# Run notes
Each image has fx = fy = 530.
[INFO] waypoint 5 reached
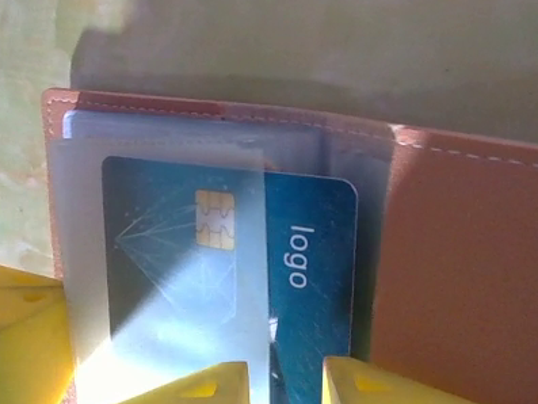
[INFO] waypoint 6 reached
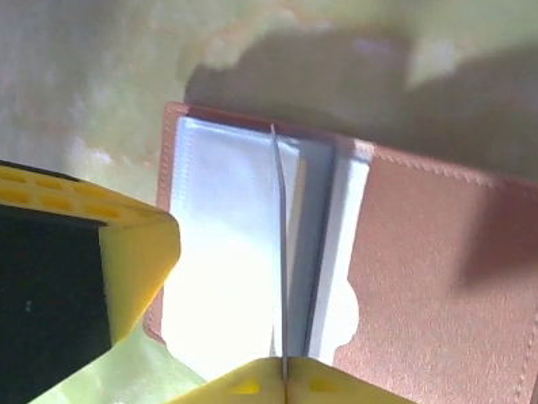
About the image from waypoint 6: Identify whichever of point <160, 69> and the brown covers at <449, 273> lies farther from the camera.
point <160, 69>
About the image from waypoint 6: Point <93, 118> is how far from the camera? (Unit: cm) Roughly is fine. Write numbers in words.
twenty-six centimetres
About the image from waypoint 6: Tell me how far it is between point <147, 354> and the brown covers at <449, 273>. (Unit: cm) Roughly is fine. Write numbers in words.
sixteen centimetres
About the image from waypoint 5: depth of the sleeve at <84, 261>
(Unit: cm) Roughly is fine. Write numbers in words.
twelve centimetres
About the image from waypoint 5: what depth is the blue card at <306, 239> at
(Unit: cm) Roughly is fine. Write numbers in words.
nine centimetres
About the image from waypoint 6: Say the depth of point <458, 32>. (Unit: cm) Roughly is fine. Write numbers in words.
fourteen centimetres
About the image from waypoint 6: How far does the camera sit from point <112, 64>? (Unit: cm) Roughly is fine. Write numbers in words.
twenty-five centimetres
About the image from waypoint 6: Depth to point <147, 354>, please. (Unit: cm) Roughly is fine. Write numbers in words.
twenty-five centimetres
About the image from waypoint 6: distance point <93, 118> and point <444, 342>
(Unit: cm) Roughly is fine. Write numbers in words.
twenty centimetres
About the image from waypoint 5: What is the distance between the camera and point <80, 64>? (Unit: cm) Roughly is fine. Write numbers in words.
fourteen centimetres
